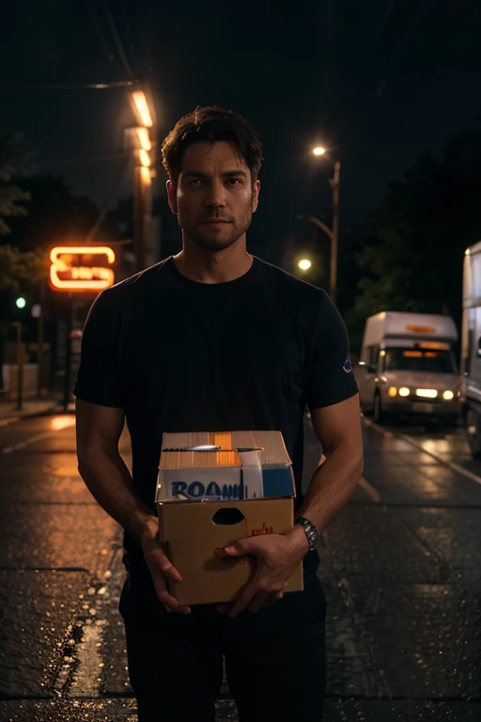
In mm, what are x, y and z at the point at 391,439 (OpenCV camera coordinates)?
(3027, 1575, 17922)

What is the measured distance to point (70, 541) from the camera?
303 inches

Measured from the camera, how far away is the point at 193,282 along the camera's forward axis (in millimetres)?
2600

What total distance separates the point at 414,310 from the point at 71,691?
34.9 meters

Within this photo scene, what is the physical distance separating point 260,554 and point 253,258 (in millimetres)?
932

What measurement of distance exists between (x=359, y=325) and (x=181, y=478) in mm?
51860

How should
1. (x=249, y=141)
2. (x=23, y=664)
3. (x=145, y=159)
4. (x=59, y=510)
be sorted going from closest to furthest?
(x=249, y=141) → (x=23, y=664) → (x=59, y=510) → (x=145, y=159)

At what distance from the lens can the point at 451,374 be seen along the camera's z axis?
2252 centimetres

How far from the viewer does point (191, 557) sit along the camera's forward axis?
7.27 feet

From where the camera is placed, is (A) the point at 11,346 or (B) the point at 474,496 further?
(A) the point at 11,346

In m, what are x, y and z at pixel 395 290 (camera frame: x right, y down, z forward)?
(6.53, -2.96, 37.75)

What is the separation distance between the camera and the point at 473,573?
6.76 meters

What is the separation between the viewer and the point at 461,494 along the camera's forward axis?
10.7m

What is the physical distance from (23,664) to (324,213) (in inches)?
2680

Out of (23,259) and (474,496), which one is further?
(23,259)

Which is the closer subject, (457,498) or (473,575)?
(473,575)

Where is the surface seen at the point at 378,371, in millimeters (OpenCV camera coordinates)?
(3555, 279, 23062)

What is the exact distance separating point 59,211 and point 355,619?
190ft

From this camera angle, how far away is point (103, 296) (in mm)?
2631

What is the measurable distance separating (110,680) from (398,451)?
37.9ft

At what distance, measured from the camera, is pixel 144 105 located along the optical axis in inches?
863

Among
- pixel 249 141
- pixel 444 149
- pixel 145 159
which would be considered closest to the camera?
pixel 249 141

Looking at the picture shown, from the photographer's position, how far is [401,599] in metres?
6.03
